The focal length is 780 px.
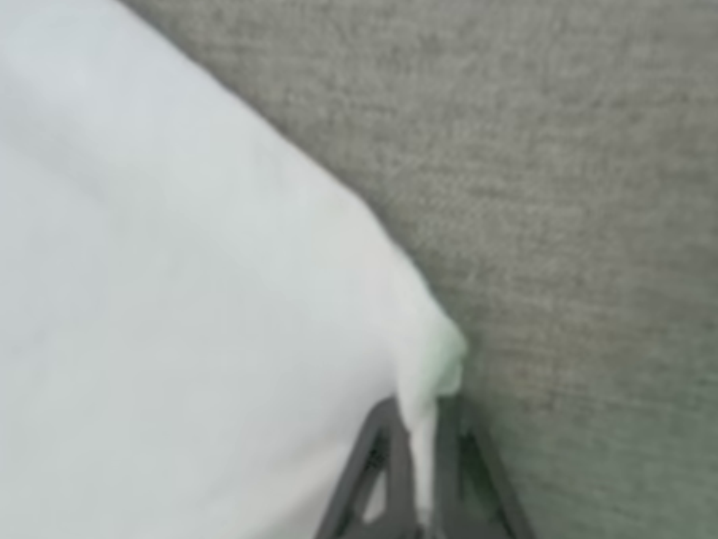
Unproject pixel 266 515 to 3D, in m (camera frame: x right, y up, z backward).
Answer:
(-0.012, -0.032, -0.098)

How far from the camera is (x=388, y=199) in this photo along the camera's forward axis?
92mm

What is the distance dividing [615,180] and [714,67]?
0.015m

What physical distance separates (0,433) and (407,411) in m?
0.060

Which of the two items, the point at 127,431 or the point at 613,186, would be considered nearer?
the point at 613,186

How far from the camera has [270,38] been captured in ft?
0.317

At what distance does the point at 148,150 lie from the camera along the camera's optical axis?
0.333 ft

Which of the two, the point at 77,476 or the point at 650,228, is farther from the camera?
the point at 77,476

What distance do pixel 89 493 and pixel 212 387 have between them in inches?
0.97

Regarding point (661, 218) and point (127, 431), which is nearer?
point (661, 218)

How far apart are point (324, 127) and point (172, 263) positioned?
2.7 centimetres

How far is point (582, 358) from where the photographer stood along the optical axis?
85 mm

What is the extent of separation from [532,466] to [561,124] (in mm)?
38

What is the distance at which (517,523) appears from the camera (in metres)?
0.077

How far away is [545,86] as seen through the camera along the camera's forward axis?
8.7cm

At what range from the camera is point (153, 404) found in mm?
105

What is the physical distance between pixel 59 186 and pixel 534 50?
0.063m

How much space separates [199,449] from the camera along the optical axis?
0.103 m

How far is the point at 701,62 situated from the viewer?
0.271ft

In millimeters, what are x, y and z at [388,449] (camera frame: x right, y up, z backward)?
(3, -21, -90)

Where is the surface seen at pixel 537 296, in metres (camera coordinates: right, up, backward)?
(0.020, -0.003, -0.086)
